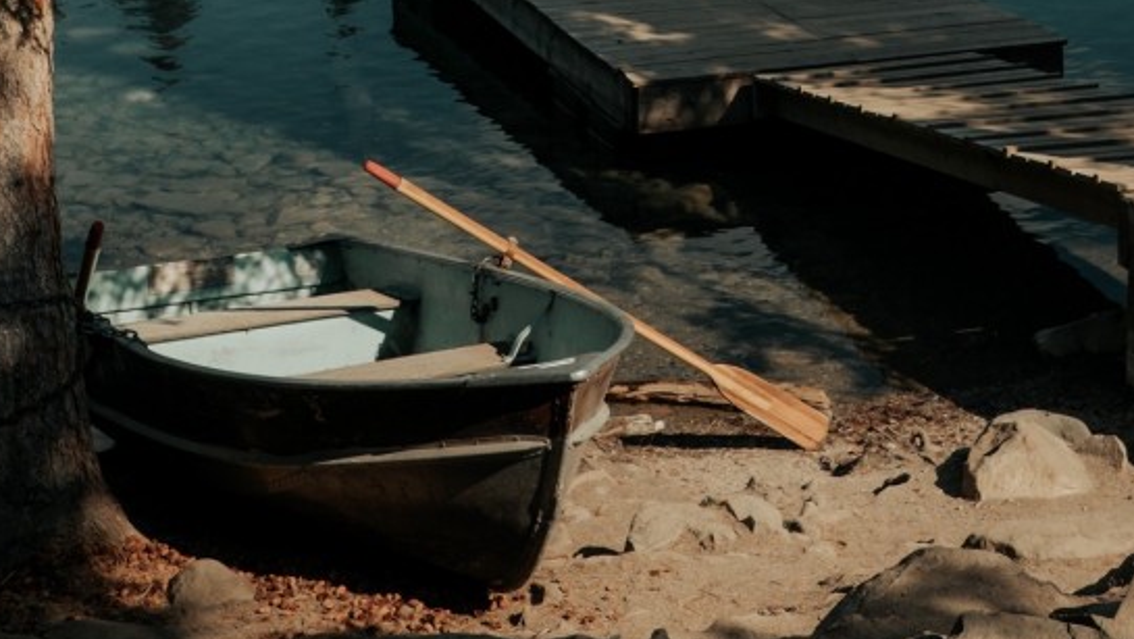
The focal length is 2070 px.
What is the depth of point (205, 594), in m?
9.461
